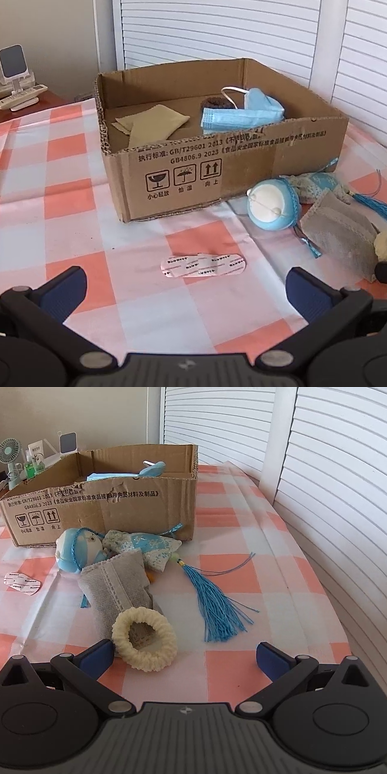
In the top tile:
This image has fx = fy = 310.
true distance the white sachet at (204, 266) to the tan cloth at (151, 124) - 0.21 m
